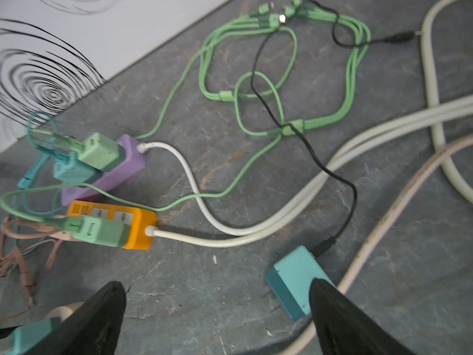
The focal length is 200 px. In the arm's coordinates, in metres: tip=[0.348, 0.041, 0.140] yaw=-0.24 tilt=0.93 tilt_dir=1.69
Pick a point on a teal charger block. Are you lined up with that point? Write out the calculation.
Teal charger block: at (290, 276)
Where the gripper would land if lowered straight down: (267, 274)
Error right in the picture ≈ 0.025 m
Error up in the picture ≈ 0.000 m
Picture right, in the arm's axes = (cos(yaw), sin(yaw)) = (cos(-0.24), sin(-0.24)) = (0.971, -0.238)
Picture up, in the arm's axes = (-sin(yaw), cos(yaw)) = (0.238, 0.971)
Move = error right · picture right + error up · picture up = 0.025 · (0.971, -0.238) + 0.000 · (0.238, 0.971) = (0.024, -0.006) m
Target = tip + move = (0.348, 0.041) + (0.024, -0.006) = (0.372, 0.035) m
Length of the move = √(0.024² + (-0.006)²) = 0.025 m
Lined up (within 0.02 m)? 0.025 ≥ 0.02, so no
